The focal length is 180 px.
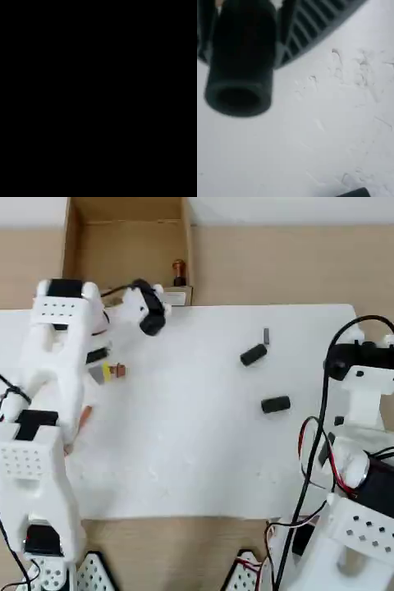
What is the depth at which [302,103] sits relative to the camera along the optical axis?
24.0 cm

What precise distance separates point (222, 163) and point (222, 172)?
13 millimetres

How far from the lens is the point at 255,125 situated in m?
0.238

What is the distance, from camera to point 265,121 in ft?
0.781

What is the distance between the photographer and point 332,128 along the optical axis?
0.240 metres

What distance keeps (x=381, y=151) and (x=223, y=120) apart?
0.206 m

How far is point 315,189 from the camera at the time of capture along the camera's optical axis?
23.7 centimetres

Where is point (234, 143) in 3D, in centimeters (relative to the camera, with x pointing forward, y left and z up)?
(23.6, 7.8, -5.8)

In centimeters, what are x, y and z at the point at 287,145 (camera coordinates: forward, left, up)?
(23.8, 1.0, -6.1)

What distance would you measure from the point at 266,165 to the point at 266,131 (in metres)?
0.042

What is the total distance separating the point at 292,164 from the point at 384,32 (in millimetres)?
206

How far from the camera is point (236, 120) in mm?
236

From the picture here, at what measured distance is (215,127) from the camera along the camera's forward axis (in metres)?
0.236

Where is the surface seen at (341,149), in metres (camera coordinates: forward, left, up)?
(0.239, -0.059, -0.066)

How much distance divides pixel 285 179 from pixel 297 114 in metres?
0.085

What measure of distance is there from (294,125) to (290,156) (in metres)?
0.040

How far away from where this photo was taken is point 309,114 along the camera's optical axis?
239 mm

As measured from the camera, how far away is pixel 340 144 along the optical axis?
239 mm
